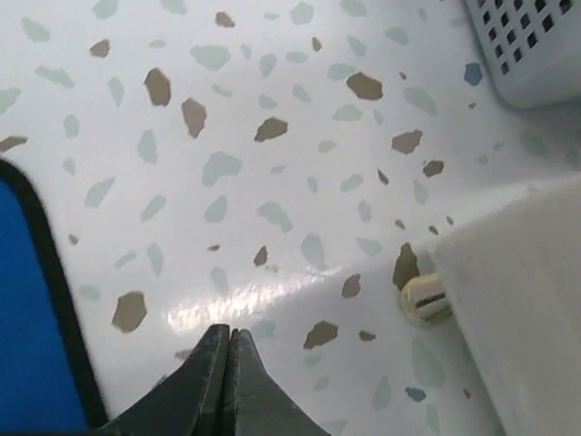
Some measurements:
How far does the spot at (60, 259) lie from the point of view of this shot (metres)?
=> 0.216
Give me the range from the camera to the spot at (176, 151). Answer in metres.
=> 0.245
How far into the scene is the spot at (343, 356), counting from the camera (metres)?
=> 0.240
The spot at (4, 383): less than 0.12 m from camera?
=> no
Compute the depth of the spot at (512, 195) in camera coordinates. Answer in metres.
=> 0.291
Compute the norm of the vector from the spot at (512, 195) to the spot at (343, 356). Answer in metres.
=> 0.138
